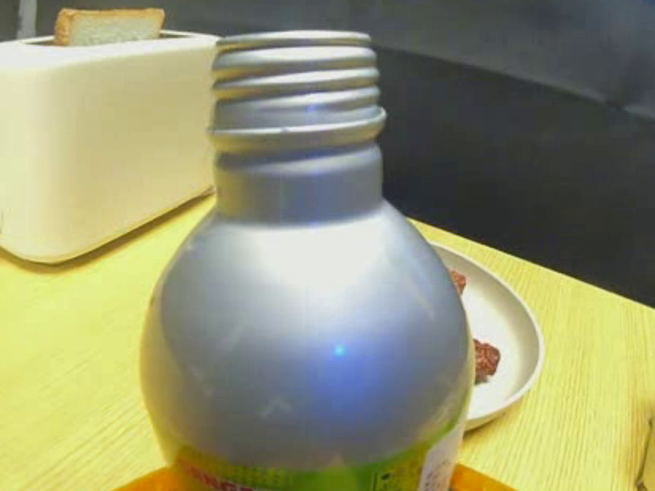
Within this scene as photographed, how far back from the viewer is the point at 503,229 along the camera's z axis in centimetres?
55.0

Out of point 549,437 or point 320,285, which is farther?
point 549,437

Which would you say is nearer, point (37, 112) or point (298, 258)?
point (298, 258)

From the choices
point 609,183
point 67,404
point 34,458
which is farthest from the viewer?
point 609,183

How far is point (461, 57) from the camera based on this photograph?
50.9cm

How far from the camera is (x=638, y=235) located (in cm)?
47.8

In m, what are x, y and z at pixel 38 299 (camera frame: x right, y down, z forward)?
(-0.199, 0.041, 0.318)

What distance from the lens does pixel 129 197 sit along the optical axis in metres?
0.388

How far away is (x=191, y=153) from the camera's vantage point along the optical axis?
1.454ft

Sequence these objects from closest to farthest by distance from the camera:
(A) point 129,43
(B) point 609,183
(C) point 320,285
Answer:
(C) point 320,285 < (A) point 129,43 < (B) point 609,183

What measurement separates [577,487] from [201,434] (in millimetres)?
234

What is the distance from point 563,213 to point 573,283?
13.9 cm

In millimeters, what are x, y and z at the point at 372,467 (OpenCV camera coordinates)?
(8, 42, 78)

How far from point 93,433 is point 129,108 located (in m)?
0.259

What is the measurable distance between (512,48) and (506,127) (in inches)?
3.86

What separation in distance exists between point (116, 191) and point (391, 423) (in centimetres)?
35.0

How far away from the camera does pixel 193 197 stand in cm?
46.9

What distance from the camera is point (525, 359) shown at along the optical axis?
11.01 inches

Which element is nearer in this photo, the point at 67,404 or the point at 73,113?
the point at 67,404

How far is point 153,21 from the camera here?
0.420m

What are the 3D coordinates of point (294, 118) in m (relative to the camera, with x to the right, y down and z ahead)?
(-0.005, -0.022, 0.076)

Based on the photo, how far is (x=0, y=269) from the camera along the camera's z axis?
1.127 feet

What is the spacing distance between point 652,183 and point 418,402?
1.648 ft
